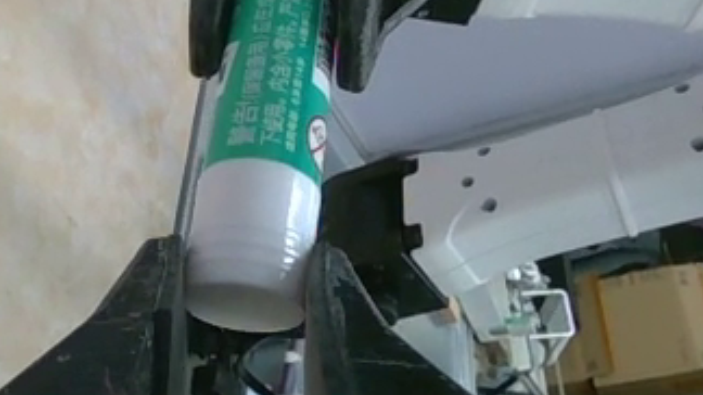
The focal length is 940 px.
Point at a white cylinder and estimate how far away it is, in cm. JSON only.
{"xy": [270, 137], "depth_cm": 14.4}
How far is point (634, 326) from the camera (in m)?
4.106
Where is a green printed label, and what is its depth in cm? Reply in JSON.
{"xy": [276, 64], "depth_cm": 15.2}
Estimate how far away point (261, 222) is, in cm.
13.6
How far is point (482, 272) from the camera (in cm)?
49.5
